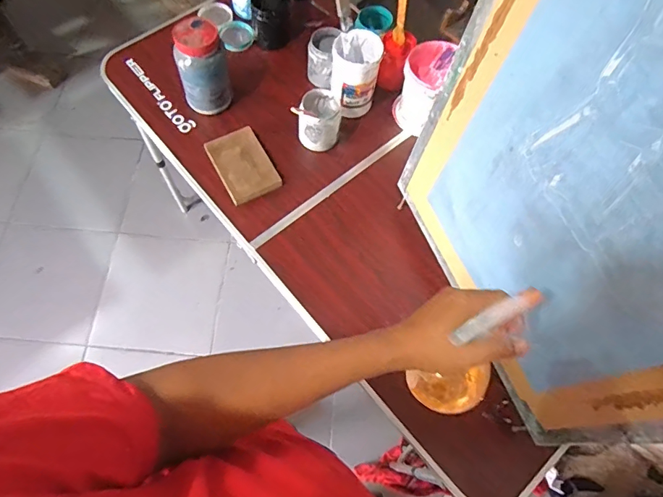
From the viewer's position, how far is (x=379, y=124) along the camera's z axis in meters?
0.97

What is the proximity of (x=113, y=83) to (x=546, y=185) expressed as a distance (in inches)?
35.20

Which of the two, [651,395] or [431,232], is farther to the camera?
[431,232]

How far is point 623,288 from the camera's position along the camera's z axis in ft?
1.47

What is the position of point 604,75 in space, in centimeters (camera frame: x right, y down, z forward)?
(22.9, -14.6, 38.6)

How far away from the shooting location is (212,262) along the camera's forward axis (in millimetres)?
1521

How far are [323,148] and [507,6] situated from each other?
1.645 feet

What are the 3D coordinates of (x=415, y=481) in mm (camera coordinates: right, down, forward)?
(232, 654, 1281)

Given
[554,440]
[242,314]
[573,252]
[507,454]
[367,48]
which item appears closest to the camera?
[573,252]

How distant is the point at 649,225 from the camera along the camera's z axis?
398 mm

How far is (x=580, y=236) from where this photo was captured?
0.47 meters

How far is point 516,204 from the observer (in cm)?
54.4

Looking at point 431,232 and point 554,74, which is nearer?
point 554,74

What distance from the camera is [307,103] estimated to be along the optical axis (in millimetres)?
898

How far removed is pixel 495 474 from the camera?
0.72 meters

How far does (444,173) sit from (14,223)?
1.49 m

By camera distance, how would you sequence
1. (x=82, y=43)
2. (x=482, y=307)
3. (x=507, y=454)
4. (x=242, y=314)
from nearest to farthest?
(x=482, y=307), (x=507, y=454), (x=242, y=314), (x=82, y=43)

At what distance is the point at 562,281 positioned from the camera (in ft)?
1.70

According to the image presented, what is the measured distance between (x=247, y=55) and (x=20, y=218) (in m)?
1.06

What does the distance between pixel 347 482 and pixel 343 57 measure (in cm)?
77.0

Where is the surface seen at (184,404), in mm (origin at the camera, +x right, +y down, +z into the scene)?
(-120, 127, 360)

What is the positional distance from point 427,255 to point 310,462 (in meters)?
0.49

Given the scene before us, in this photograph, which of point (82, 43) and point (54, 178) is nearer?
point (54, 178)
